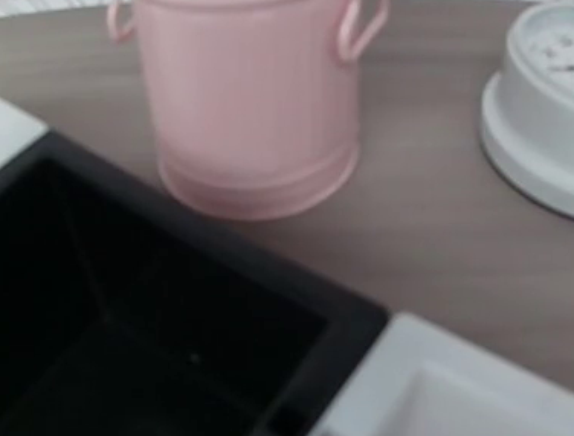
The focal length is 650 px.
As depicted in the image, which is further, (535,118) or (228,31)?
(535,118)

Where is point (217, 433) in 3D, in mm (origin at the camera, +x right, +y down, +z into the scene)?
(-24, 69, 198)

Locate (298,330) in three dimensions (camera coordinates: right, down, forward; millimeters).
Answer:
(2, 26, 148)

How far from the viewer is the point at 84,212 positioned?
0.601ft

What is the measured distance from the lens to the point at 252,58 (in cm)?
21.2

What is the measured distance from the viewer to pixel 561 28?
27.4cm

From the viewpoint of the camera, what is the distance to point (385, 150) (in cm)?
29.2

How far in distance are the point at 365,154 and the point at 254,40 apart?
100 millimetres

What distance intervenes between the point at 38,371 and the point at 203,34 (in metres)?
0.130

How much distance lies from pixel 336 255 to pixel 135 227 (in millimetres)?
101

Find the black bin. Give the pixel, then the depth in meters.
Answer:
(55, 345), 0.214 meters

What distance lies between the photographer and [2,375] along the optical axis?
7.65 inches

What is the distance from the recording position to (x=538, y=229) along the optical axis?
25.4 centimetres

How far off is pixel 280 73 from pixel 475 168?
0.111m

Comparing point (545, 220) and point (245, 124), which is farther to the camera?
point (545, 220)

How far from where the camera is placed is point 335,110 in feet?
0.806

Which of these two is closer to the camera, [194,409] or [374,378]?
[374,378]

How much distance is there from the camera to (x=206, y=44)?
0.209m
